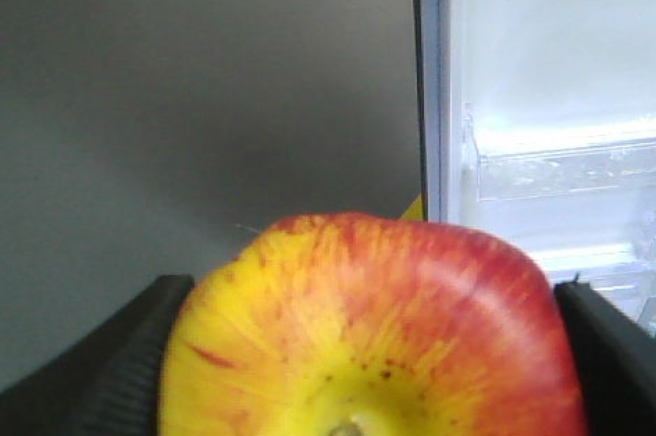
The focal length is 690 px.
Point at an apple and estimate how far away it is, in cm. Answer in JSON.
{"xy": [371, 363], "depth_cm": 9.5}
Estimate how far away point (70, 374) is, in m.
0.09
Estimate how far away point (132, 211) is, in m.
1.66
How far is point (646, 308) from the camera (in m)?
1.15
